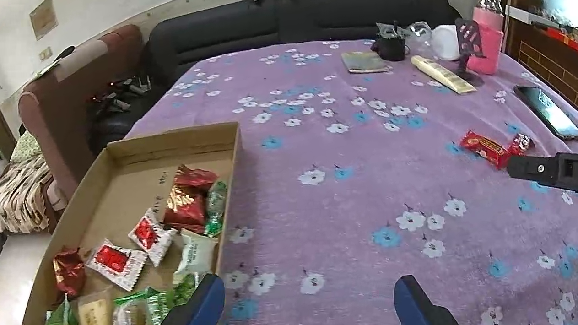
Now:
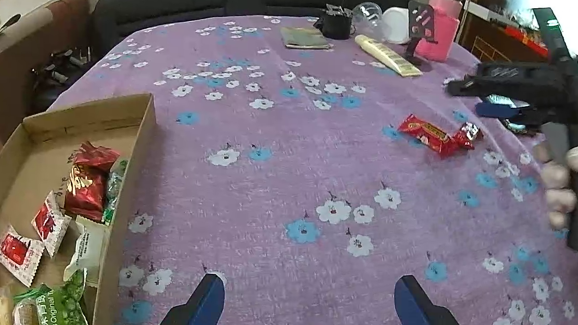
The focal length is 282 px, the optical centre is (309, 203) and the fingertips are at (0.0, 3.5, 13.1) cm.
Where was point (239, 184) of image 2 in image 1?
[328, 200]
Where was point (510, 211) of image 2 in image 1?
[560, 213]
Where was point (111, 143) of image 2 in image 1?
[206, 166]
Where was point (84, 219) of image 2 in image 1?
[189, 232]
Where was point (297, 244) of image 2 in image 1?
[382, 248]
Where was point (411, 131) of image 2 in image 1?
[470, 146]
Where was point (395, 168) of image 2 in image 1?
[459, 181]
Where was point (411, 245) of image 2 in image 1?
[476, 246]
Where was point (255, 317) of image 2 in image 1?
[350, 309]
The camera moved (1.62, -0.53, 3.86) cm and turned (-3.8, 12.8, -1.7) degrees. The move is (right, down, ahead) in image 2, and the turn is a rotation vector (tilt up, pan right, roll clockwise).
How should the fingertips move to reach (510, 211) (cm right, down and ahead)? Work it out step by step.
In image 1: (560, 213)
Lens distortion: too large to triangulate
Estimated depth ≈ 23.5 cm
Right of the camera ≈ 20.6 cm
Down from the camera ≈ 0.8 cm
From the fingertips = (right, down, depth) - fingertips = (20.6, 0.8, 23.5) - (0.0, 3.5, 13.1) = (20.6, -2.7, 10.4) cm
Between the fingers? no
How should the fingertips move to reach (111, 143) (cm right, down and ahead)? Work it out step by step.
In image 1: (206, 166)
Lens distortion: too large to triangulate
Estimated depth ≈ 23.7 cm
Right of the camera ≈ -20.8 cm
Down from the camera ≈ -6.3 cm
From the fingertips = (right, down, depth) - fingertips = (-20.8, -6.3, 23.7) - (0.0, 3.5, 13.1) = (-20.8, -9.8, 10.6) cm
Between the fingers? no
